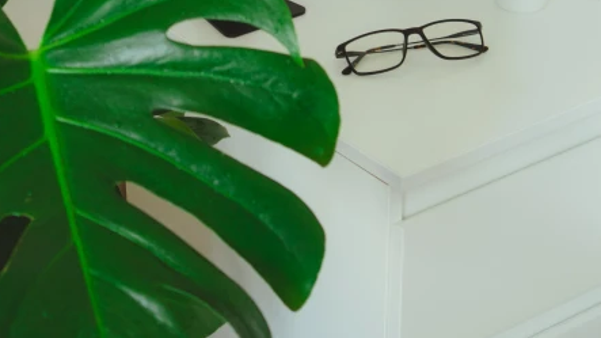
Query: Length of the eyeglasses (longest side)?
A: 46 cm
B: 7 cm
C: 13 cm
D: 24 cm
Result: C
